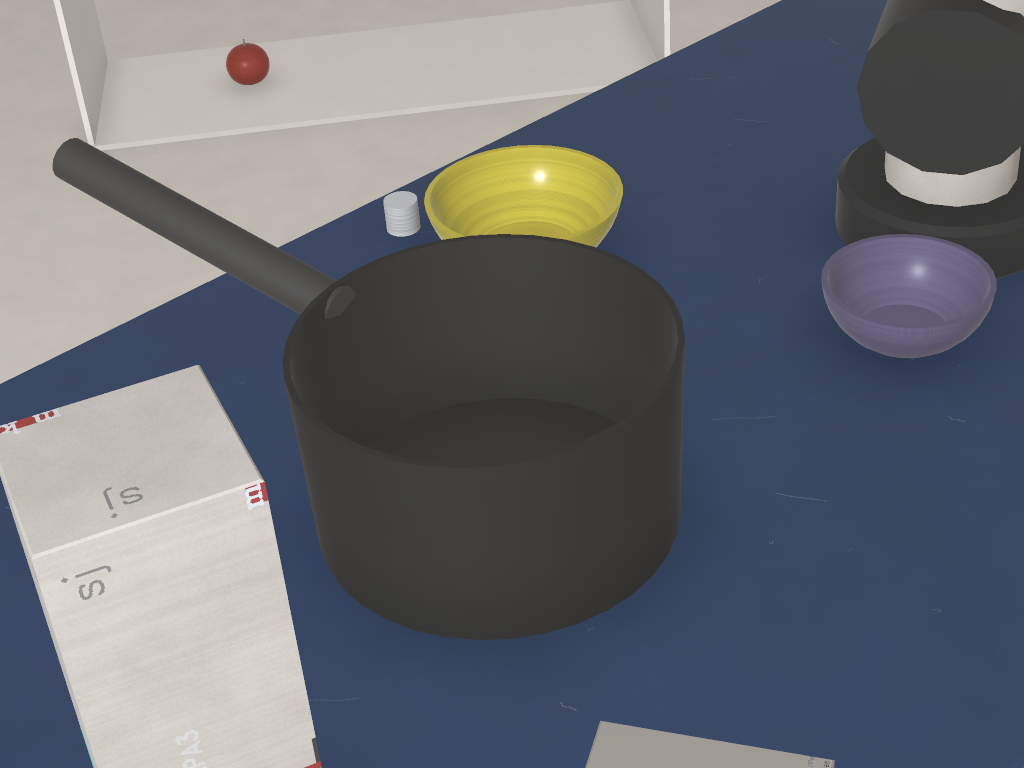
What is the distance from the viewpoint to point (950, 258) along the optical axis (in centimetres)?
86.8

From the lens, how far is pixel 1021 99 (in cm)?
83.0

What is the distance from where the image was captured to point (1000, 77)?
2.714 ft

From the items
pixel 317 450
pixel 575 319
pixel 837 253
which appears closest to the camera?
pixel 317 450

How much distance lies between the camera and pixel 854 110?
105.8 cm

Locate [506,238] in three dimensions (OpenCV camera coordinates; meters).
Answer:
(-0.003, -0.067, 0.784)

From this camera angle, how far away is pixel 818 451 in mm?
794

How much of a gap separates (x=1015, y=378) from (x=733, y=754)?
0.336m

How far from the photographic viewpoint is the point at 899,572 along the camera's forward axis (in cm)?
72.5

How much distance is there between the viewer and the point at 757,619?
0.709m

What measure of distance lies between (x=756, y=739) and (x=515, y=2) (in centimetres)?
219.4

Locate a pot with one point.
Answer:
(463,394)

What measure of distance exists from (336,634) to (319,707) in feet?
0.135

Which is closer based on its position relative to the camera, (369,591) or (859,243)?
(369,591)

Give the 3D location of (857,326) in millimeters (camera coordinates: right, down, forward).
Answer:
(168, -28, 825)

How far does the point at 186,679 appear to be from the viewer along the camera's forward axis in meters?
0.520

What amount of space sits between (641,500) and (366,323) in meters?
0.166

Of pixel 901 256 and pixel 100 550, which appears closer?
pixel 100 550
